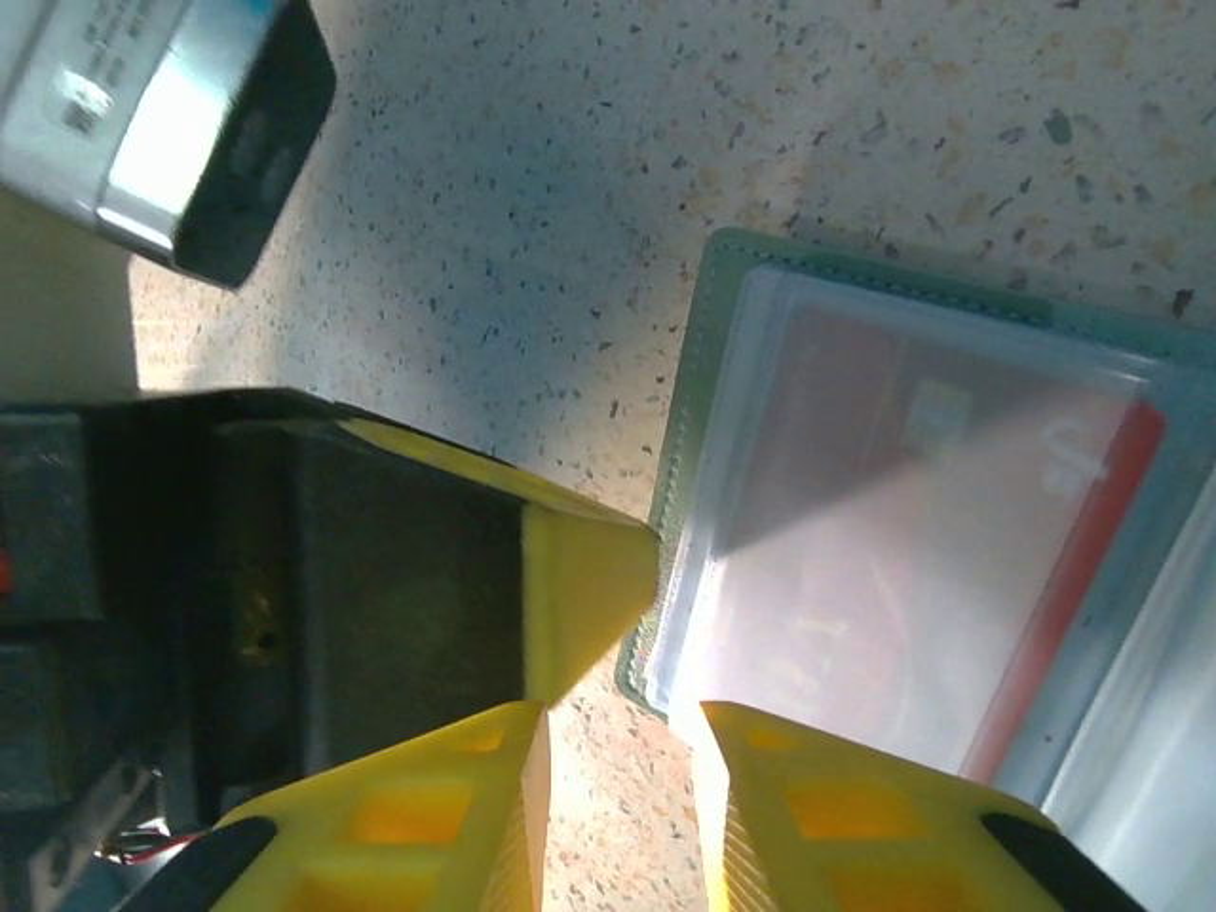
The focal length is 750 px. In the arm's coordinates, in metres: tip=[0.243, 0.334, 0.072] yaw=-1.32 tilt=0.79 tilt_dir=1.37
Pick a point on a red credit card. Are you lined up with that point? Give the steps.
Red credit card: at (1087, 551)
Spot straight below the gripper: (811, 632)
Offset right in the image ≈ 0.039 m
Offset up in the image ≈ 0.021 m
Image right, in the arm's axes = (cos(yaw), sin(yaw)) = (cos(-1.32), sin(-1.32)) = (0.248, -0.969)
Image up, in the arm's axes = (-sin(yaw), cos(yaw)) = (0.969, 0.248)
Move = offset right × image right + offset up × image up = 0.039 × (0.248, -0.969) + 0.021 × (0.969, 0.248) = (0.030, -0.033) m
New position = tip + move = (0.243, 0.334) + (0.030, -0.033) = (0.273, 0.301) m
Length of the move = √(0.030² + (-0.033)²) = 0.045 m
Lined up (within 0.02 m)? 0.045 ≥ 0.02, so no
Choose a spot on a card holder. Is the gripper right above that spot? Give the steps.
Card holder: at (893, 569)
Spot straight below the gripper: (811, 632)
Offset right in the image ≈ 0.014 m
Offset up in the image ≈ 0.014 m
Image right, in the arm's axes = (cos(yaw), sin(yaw)) = (cos(-1.32), sin(-1.32)) = (0.248, -0.969)
Image up, in the arm's axes = (-sin(yaw), cos(yaw)) = (0.969, 0.248)
Move = offset right × image right + offset up × image up = 0.014 × (0.248, -0.969) + 0.014 × (0.969, 0.248) = (0.017, -0.010) m
New position = tip + move = (0.243, 0.334) + (0.017, -0.010) = (0.260, 0.324) m
Length of the move = √(0.017² + (-0.010)²) = 0.01972 m
Lined up (within 0.02 m)? 0.01972 < 0.02, so yes
